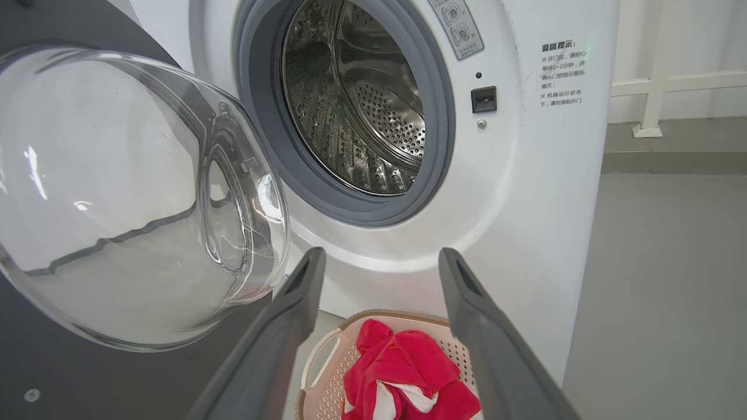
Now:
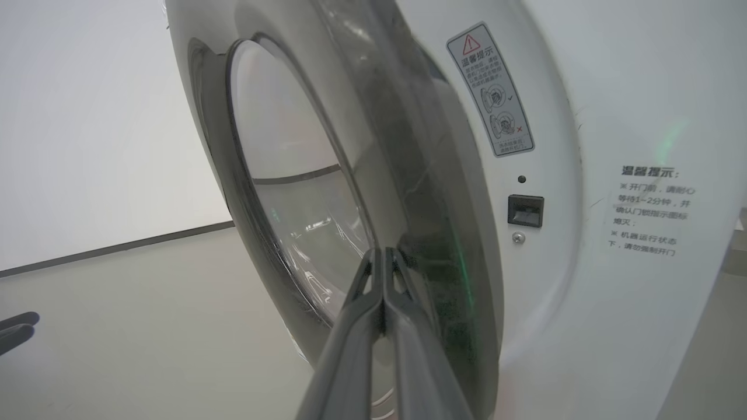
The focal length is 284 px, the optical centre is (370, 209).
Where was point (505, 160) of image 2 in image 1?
[465, 62]
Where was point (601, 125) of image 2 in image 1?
[526, 18]
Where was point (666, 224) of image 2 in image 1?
[573, 80]
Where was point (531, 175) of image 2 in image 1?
[484, 70]
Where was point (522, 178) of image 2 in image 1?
[478, 74]
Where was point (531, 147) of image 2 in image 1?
[482, 48]
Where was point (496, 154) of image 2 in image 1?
[458, 59]
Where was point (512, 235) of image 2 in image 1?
[477, 123]
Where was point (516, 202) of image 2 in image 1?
[476, 95]
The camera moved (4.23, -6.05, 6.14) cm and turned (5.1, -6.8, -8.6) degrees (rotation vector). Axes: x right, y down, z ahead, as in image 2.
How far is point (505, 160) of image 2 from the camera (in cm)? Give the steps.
Same point in image 1: (465, 62)
Lens distortion: small
Without the rotation = (465, 62) rotated by (-5.1, 6.8, 8.6) degrees = (519, 104)
Disparity in y = 104 - 160 = -56 px
Pixels from centre = 104 - 209 = -105 px
Depth = (focal length × move down - pixels from centre × move ahead) / disparity = (284 × (-6.05) - (-105) × 6.14) / (-56) = (-1718.2 - (-644.7)) / (-56) = -1073.5 / (-56) = 19.2 cm
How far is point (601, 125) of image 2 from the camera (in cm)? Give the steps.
Same point in image 1: (526, 18)
Lens distortion: too large to triangulate
Depth ≈ 13.5 cm
